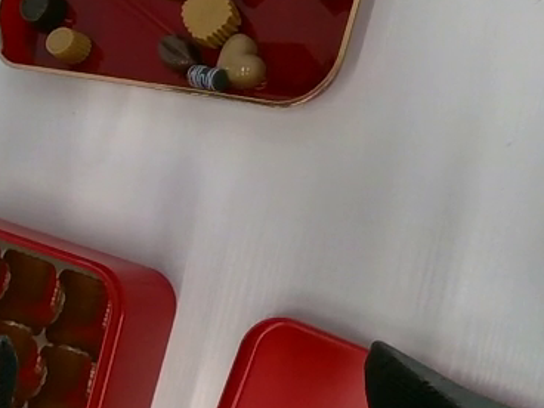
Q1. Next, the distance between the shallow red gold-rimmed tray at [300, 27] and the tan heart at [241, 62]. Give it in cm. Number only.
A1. 3.6

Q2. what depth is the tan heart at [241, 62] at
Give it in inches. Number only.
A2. 12.0

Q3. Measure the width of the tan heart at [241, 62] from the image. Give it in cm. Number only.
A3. 1.8

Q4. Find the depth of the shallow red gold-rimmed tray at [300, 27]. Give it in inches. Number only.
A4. 11.9

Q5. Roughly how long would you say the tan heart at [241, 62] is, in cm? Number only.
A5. 2.9

